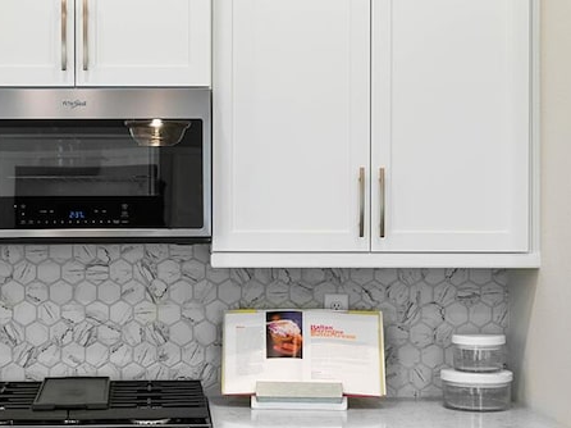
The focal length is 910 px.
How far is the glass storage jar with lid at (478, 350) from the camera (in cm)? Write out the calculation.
Endpoints: (452, 352), (505, 352)
True span ≈ 15.7 cm
Span in the image = 505 - 452 = 53 px
Distance = focal length × true span / span in the image = 910 × 15.7 / 53 = 269.6 cm
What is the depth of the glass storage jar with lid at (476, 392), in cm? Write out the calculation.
Endpoints: (441, 389), (511, 390)
True span ≈ 20.6 cm
Span in the image = √((511 - 441)² + (390 - 389)²) = 70 px
Distance = focal length × true span / span in the image = 910 × 20.6 / 70 = 267.8 cm
